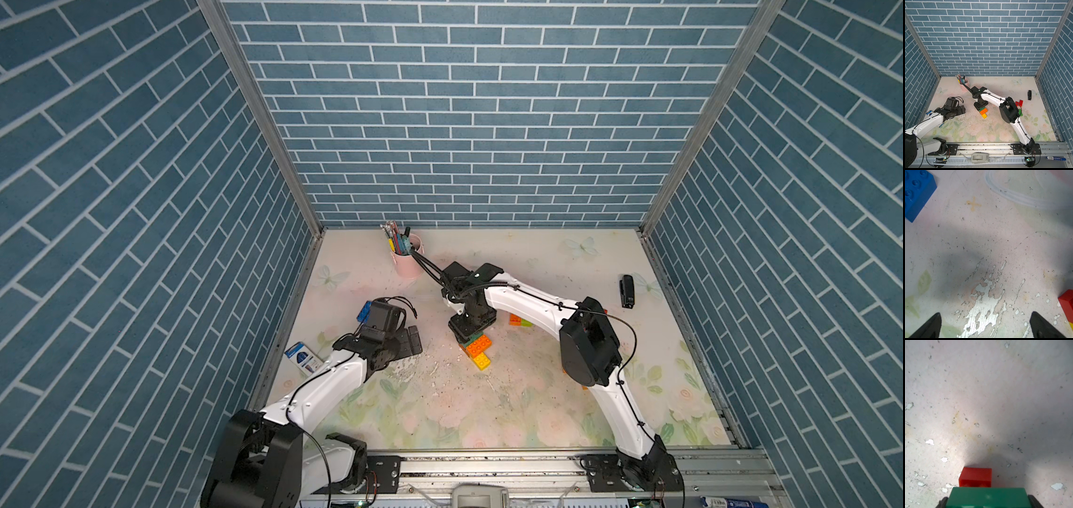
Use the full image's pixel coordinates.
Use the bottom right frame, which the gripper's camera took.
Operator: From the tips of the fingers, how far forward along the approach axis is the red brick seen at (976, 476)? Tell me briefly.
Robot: Around 2 cm to go.
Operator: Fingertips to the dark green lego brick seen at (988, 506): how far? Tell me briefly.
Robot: approx 2 cm
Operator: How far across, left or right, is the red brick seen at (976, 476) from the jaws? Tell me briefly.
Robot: 1 cm to the left, approximately.
